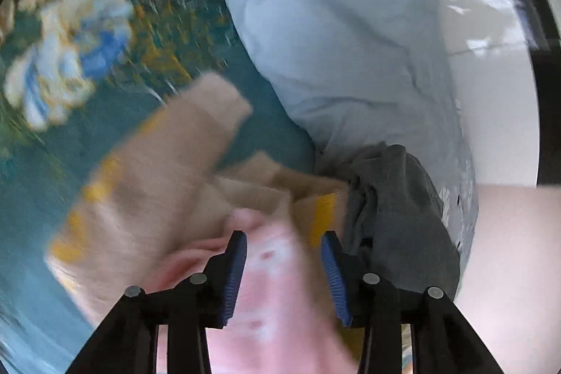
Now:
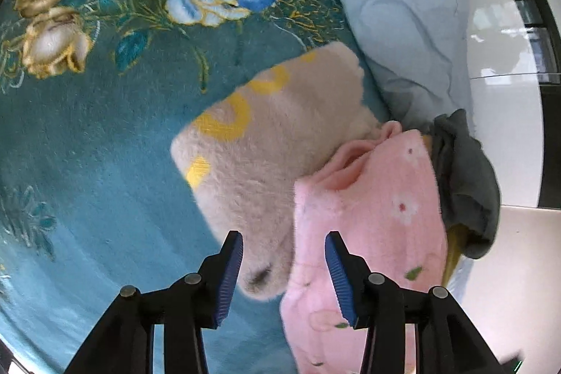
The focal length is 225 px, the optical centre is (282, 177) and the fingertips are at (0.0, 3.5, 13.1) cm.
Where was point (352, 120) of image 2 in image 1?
[194, 210]
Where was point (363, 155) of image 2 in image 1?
[193, 267]
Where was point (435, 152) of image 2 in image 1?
[348, 220]
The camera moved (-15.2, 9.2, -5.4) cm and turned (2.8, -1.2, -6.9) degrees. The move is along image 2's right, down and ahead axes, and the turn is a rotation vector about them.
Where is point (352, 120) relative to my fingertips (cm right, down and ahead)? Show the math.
Match in image 1: (194, 210)
Lens distortion: small
With the camera's turn undone = (194, 210) rotated by (-2.8, 1.2, 6.9) degrees = (195, 210)
Shift in x = 195 - 352 = -157 px
Pixels from centre = 195 - 282 = -87 px
Depth = (focal length * move right - pixels from centre * move ahead) / shift = (225 * (-15.2) - (-87) * (-5.4)) / (-157) = (-3420 - 469.8) / (-157) = -3889.8 / (-157) = 24.8 cm
Right of the camera: about 8.2 cm
Down from the camera: about -6.7 cm
From the fingertips = (right, down, depth) - fingertips = (8.2, -6.7, 24.8) - (0.0, 3.5, 13.1) = (8.2, -10.2, 11.7) cm
Between the fingers? no
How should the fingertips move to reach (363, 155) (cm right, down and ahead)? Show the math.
Match in image 1: (193, 267)
Lens distortion: too large to triangulate
Estimated depth: about 19.9 cm
Right of the camera: about 7.5 cm
Down from the camera: about -2.1 cm
From the fingertips = (right, down, depth) - fingertips = (7.5, -2.1, 19.9) - (0.0, 3.5, 13.1) = (7.5, -5.6, 6.8) cm
Between the fingers? no
